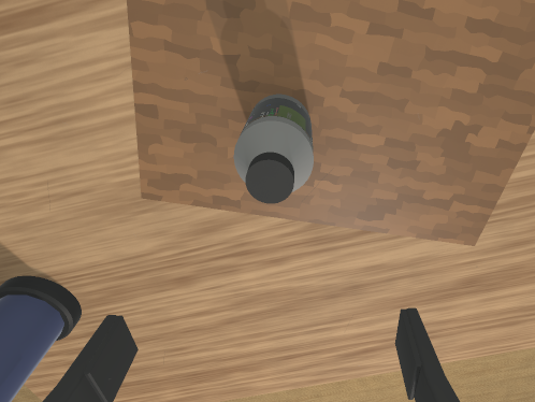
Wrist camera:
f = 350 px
Q1. Is point 328,16 sitting left or right of the fingertips?
A1. right

Q2. How far does point 471,176 lie from the point of view of this shot in inches? Digits only.
A2. 13.9

Q3. Advance the TCP 2 inches along its approach direction: would it remain short of the bottle at 275,148? (Y/N)
A3. Y

